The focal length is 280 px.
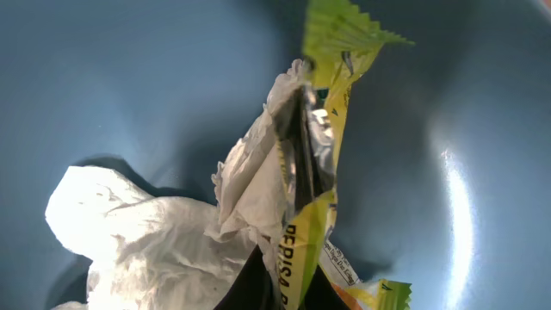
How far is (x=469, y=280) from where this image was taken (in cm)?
10.8

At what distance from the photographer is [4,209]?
88mm

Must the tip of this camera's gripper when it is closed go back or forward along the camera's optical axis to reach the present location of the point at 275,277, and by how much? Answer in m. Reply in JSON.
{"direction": "back", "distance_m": 0.028}

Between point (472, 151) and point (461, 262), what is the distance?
0.045m

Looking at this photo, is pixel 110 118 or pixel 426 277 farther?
pixel 426 277

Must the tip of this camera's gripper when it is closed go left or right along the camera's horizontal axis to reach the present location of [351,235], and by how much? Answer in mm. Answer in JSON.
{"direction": "right", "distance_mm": 32}

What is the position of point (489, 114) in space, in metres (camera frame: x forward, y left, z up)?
(0.093, -0.071, 0.014)

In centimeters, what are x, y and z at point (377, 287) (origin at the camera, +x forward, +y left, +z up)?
(10.5, -3.8, -5.0)

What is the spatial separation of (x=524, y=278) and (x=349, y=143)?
0.258ft

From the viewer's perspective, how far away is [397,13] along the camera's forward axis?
0.092 m

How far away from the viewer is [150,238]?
0.098 metres

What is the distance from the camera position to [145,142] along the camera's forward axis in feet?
0.314

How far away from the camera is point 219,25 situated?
0.098 metres

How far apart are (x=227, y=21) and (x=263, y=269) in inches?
3.25

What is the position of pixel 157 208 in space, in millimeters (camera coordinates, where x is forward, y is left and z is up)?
(97, 42, -19)

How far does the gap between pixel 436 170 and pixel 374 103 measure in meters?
0.036

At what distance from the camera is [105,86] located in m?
0.092

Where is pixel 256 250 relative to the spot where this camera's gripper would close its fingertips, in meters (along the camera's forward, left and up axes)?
(-0.014, 0.005, 0.006)

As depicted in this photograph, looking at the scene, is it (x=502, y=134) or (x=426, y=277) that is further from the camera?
(x=426, y=277)

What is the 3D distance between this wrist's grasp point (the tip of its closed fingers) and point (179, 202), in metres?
0.038

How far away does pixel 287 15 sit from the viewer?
0.339 ft

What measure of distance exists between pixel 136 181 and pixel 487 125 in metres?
0.122

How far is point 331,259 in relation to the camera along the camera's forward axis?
0.339 ft

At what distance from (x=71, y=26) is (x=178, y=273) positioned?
0.294 ft

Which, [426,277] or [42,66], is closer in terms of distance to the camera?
[42,66]
